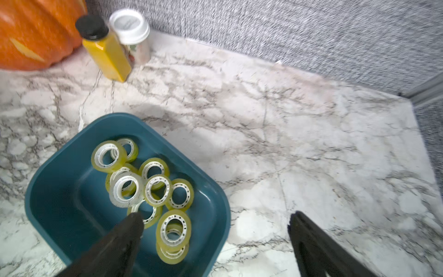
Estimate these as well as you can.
<question>How far does the arm still need to advance before the fingertips are even with the tape rolls at (158, 189)? [inches] Use a full sentence.</question>
<answer>The gripper's remaining advance to be level with the tape rolls at (158, 189) is 5.4 in.</answer>
<question>Give the lateral move that would center the gripper on the tape rolls at (158, 189). [inches] Use a full sentence.</question>
<answer>Lining my fingers up with the tape rolls at (158, 189) takes a sideways move of 4.0 in to the left.</answer>
